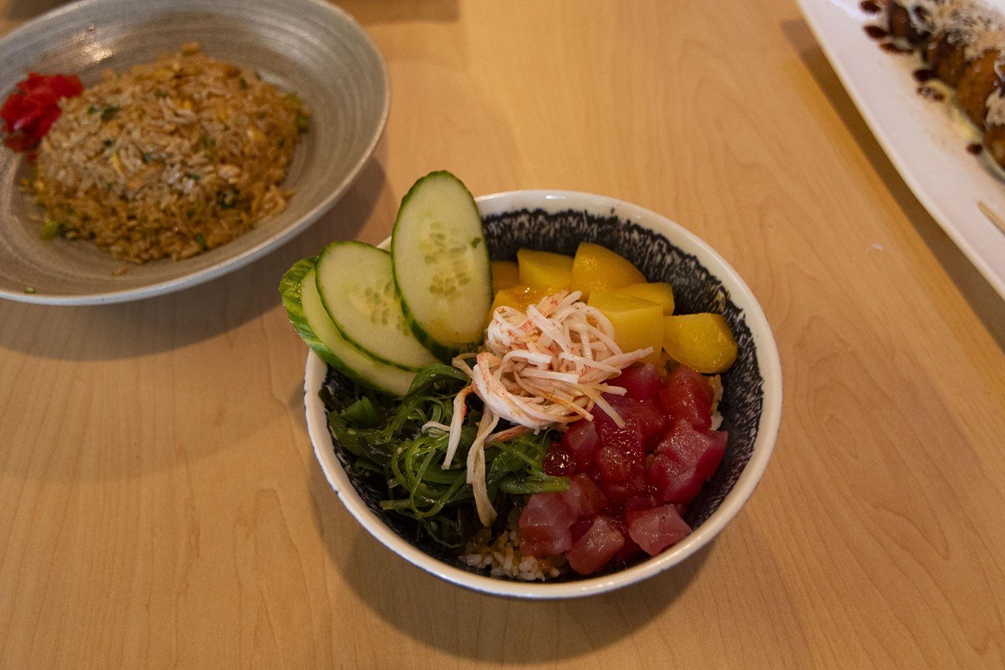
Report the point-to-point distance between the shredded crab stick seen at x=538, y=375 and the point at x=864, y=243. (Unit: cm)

20.6

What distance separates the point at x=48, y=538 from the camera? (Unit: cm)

31.1

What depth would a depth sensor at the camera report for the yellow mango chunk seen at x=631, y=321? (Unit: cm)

28.7

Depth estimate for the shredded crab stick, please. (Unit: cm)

27.9

